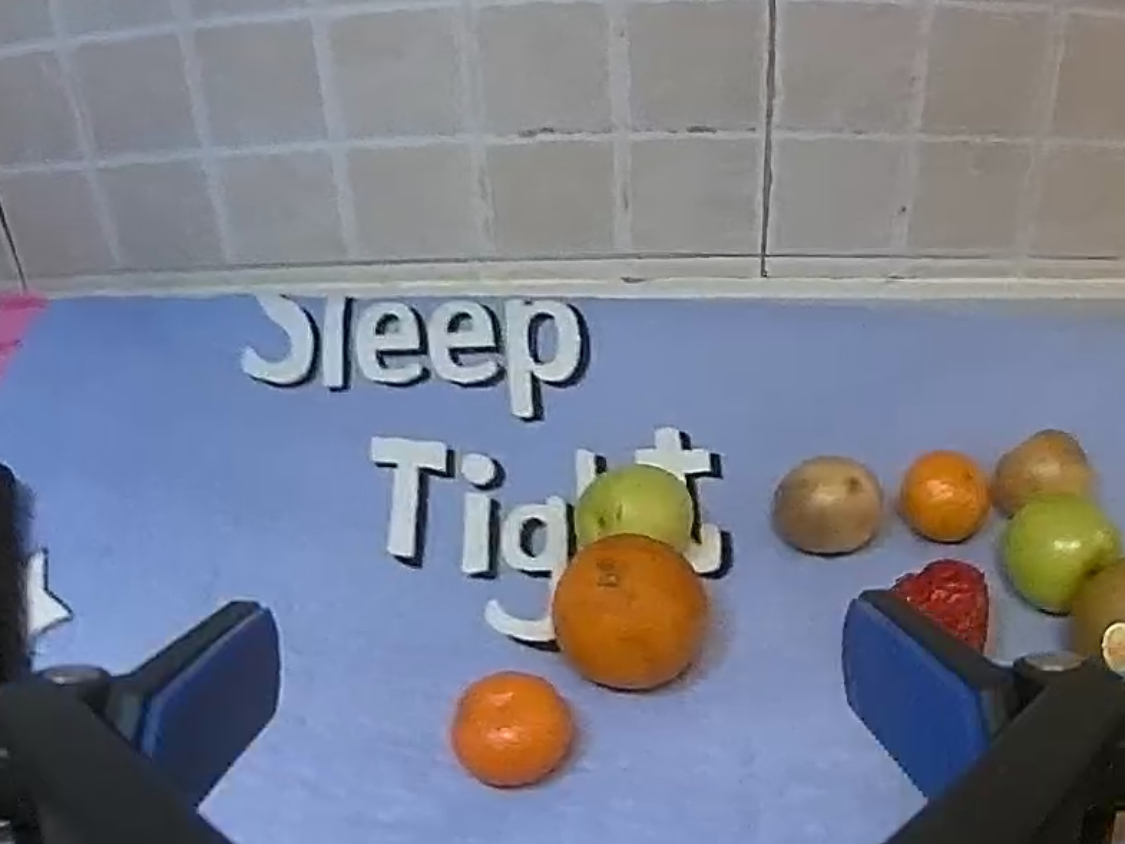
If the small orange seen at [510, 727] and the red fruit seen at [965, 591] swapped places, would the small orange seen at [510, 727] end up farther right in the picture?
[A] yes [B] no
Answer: [A] yes
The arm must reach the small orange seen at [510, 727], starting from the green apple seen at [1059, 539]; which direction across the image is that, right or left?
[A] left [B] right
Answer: [A] left
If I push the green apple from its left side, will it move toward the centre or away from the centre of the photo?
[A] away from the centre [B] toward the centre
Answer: [A] away from the centre
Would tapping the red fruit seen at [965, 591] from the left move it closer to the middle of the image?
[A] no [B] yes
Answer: [A] no
